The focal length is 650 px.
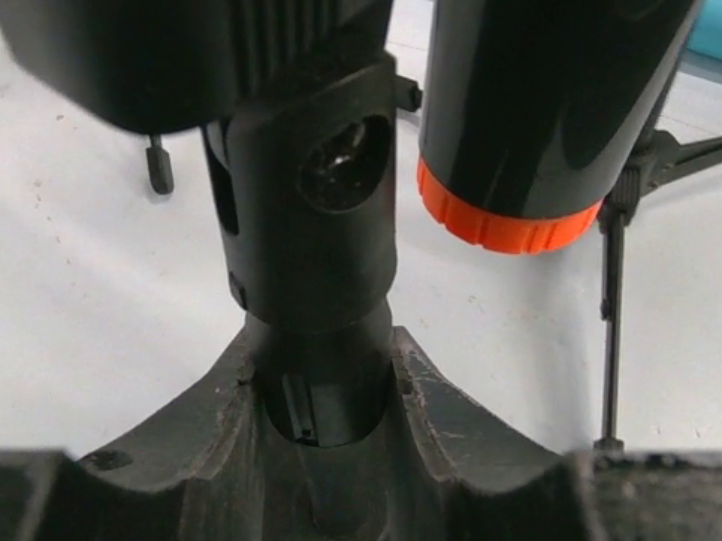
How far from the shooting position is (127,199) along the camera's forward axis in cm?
31.1

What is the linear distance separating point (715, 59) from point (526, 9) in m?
0.287

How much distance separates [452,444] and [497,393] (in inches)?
6.66

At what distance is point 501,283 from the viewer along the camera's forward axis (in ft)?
0.879

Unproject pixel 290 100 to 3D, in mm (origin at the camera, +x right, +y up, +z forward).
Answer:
(-8, 19, 71)

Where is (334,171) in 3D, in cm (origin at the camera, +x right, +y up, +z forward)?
(-0.3, 1.2, 8.0)

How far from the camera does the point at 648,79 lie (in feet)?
0.296

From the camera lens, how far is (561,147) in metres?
0.096

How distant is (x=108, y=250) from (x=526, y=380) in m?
0.194

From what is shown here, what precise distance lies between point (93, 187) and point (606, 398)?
25.3 centimetres

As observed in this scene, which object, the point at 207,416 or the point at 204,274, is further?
the point at 204,274

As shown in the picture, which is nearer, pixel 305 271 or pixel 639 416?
pixel 305 271

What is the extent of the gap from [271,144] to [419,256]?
20.8 centimetres

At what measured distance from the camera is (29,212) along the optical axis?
1.025 ft

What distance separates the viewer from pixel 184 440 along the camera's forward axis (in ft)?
0.269

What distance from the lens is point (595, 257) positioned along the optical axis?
0.270m

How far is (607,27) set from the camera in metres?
0.082

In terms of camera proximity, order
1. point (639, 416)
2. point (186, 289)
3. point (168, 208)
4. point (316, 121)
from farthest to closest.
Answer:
point (168, 208), point (186, 289), point (639, 416), point (316, 121)

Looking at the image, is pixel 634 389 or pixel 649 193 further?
pixel 649 193

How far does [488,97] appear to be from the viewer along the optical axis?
94mm

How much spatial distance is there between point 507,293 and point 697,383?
0.248ft

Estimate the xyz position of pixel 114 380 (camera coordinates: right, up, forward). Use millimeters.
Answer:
(-101, -45, 260)

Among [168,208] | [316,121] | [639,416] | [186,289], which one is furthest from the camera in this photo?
[168,208]
